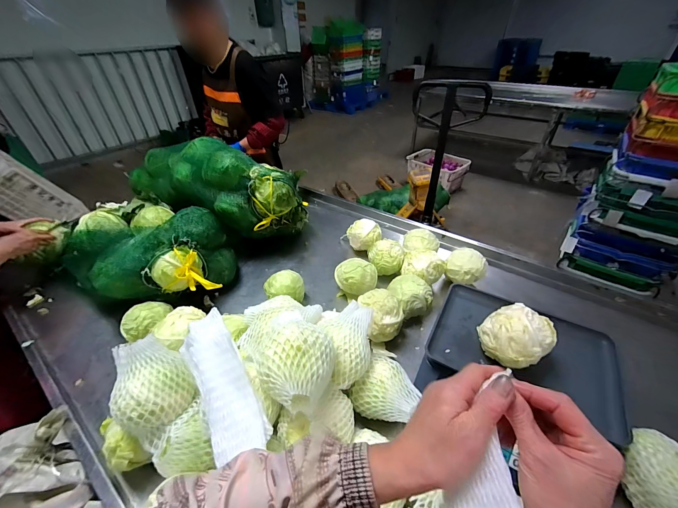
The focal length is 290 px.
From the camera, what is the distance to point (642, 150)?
1152mm

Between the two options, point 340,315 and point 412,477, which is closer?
point 412,477

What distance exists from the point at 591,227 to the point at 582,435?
1.57m

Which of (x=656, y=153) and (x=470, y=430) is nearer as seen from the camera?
(x=470, y=430)

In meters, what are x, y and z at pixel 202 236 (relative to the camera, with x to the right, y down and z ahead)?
(-0.378, -0.049, 0.790)

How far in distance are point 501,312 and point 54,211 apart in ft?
8.03

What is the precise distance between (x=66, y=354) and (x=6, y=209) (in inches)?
61.91

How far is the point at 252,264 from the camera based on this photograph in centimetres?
99.1

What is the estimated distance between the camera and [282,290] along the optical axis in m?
0.78

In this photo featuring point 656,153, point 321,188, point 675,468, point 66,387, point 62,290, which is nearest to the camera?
point 675,468

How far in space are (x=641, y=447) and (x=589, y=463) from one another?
0.43 m

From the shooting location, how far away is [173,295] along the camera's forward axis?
83.2 centimetres

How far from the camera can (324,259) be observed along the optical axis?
101.7cm

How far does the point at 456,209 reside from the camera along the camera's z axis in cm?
245.7

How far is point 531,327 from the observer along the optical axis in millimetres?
500

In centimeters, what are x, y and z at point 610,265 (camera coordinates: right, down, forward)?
(131.5, 5.7, 138.0)

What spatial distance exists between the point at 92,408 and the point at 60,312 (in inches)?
15.49

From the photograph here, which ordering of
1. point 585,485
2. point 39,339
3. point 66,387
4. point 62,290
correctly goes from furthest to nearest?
1. point 62,290
2. point 39,339
3. point 66,387
4. point 585,485

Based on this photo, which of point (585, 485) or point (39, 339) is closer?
point (585, 485)

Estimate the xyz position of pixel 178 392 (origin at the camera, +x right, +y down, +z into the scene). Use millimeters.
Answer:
(-279, 240, 495)

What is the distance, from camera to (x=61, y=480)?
0.52m

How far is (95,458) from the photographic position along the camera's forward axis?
0.52m

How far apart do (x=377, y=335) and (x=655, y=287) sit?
1454 mm
